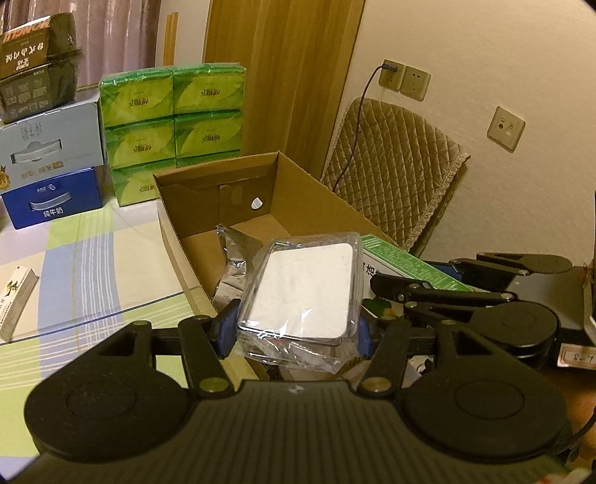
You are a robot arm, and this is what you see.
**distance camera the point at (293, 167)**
43.0 centimeters

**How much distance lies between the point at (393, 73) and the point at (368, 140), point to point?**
23.6 centimeters

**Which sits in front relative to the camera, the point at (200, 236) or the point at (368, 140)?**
the point at (200, 236)

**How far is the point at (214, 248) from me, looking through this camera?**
44.0 centimeters

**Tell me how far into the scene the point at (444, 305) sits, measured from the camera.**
13.2 centimeters

